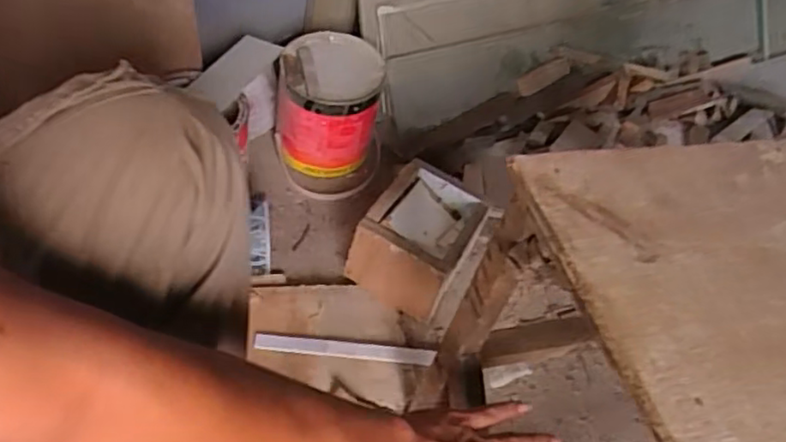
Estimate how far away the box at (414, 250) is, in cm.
85.3
